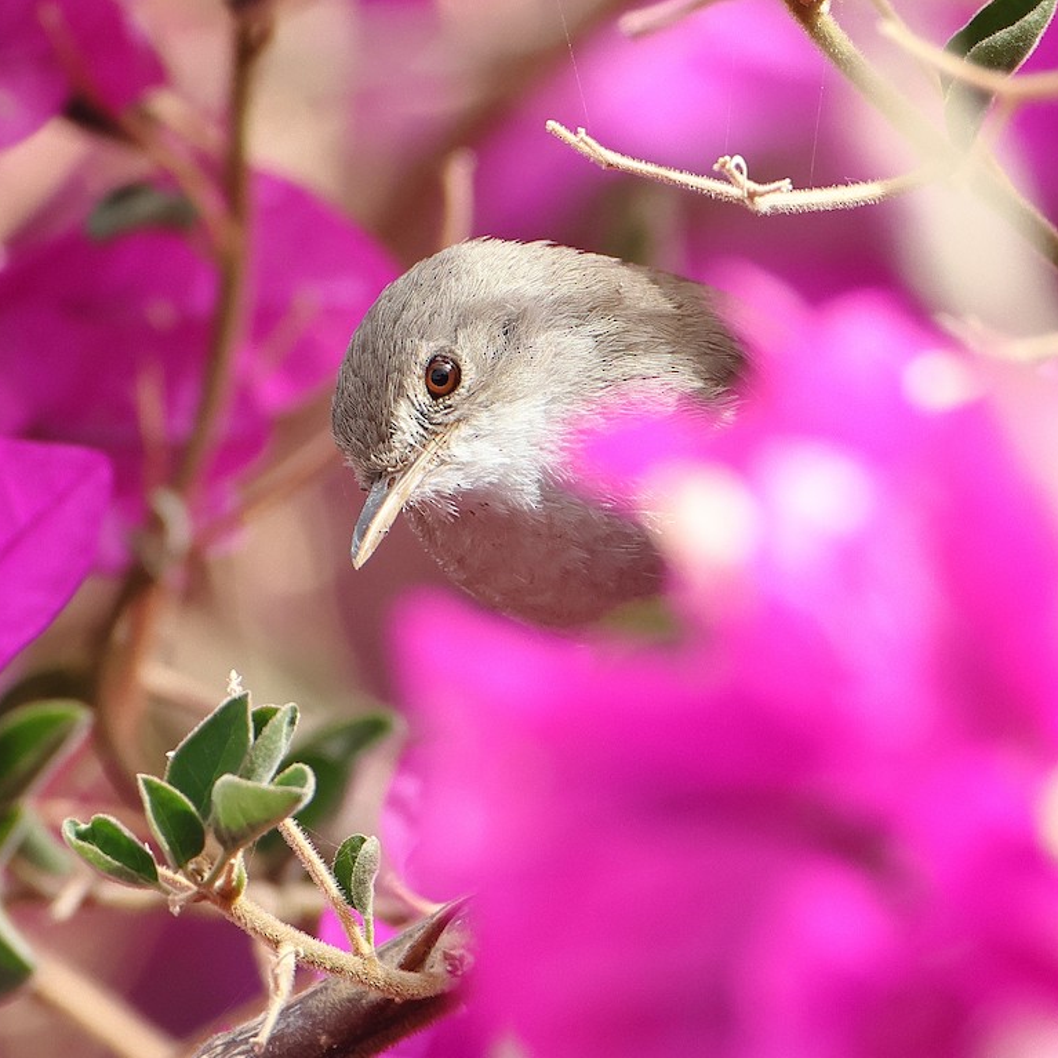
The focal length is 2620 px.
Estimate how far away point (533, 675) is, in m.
0.176
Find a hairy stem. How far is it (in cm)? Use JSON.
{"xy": [334, 956], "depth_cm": 21.5}
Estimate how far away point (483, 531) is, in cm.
31.8
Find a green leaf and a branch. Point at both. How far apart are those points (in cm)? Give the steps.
Green leaf: at (997, 43), depth ≈ 22.5 cm
Branch: at (740, 180), depth ≈ 21.6 cm
Gap across the image ≈ 2.7 cm
Depth gap = 22.5 - 21.6 = 0.9 cm
Straight-line distance = sqrt(gap across the image^2 + depth gap^2) = sqrt(2.7^2 + 0.9^2) = 2.8 cm
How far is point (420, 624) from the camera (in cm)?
17.6
